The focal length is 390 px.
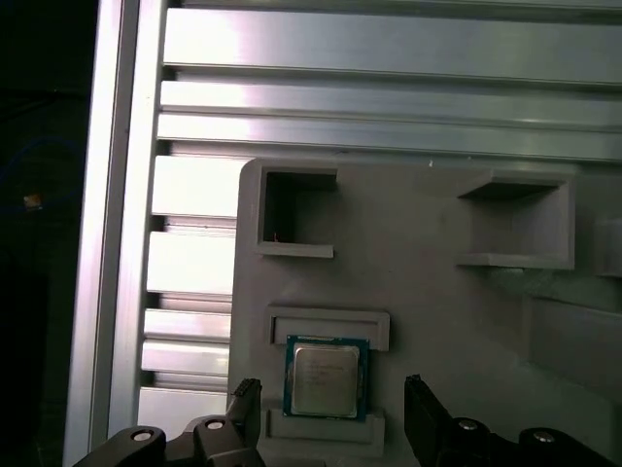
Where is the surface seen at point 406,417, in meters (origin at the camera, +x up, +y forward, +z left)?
(-0.063, 0.135, -0.034)

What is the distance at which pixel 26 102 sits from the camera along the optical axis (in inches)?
42.39

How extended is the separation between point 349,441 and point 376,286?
0.237 ft

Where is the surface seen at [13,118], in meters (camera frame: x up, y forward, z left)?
(0.343, 1.086, 0.853)

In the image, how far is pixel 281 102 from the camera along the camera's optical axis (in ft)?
0.660

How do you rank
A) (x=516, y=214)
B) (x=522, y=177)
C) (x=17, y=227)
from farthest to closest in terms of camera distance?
(x=17, y=227) > (x=516, y=214) > (x=522, y=177)

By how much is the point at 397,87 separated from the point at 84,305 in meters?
0.199

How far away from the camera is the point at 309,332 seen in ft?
0.587

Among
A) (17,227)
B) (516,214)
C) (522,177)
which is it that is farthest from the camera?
(17,227)

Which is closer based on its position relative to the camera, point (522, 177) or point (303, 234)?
point (522, 177)

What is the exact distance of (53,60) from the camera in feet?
3.558

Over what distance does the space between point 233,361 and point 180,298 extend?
4.3 centimetres

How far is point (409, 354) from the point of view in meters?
0.186

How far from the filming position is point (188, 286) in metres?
0.198

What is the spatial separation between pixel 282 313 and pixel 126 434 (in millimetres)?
89

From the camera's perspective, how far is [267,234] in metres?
0.161

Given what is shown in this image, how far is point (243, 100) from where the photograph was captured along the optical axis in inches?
7.94

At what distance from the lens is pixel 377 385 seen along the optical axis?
0.186 metres

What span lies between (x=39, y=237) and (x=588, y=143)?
49.77 inches

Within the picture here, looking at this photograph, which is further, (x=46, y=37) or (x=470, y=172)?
(x=46, y=37)

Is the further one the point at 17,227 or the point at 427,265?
the point at 17,227

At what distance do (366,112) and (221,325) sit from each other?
0.134 m

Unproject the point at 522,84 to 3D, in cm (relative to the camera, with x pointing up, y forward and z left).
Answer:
(8.0, 19.8, -11.0)
